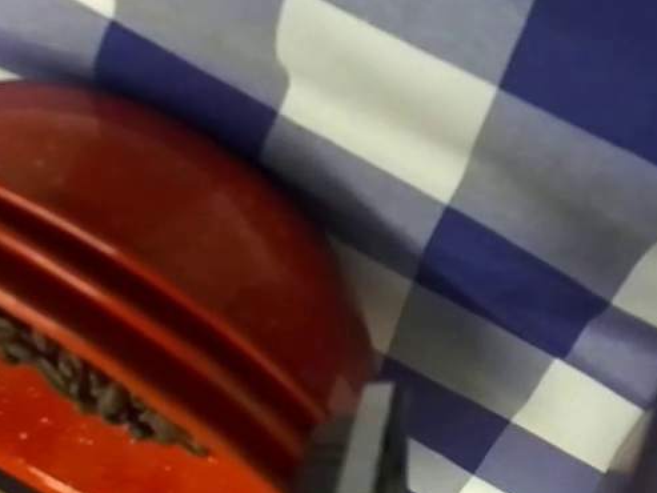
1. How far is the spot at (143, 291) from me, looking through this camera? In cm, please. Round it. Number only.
19
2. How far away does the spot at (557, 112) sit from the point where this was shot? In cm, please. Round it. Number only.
19
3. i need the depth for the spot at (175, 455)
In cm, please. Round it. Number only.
34
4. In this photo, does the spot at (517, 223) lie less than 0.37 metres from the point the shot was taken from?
Yes.
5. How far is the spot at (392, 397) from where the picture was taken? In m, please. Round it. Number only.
0.15
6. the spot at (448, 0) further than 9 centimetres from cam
Yes.
